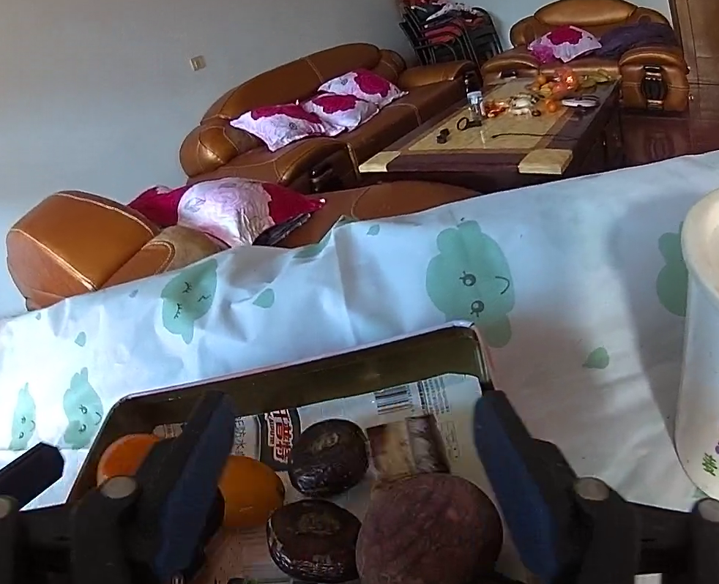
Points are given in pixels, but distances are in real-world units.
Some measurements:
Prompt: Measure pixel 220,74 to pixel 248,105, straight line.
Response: 0.40 meters

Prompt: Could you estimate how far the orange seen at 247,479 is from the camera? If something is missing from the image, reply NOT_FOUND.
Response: 0.18 meters

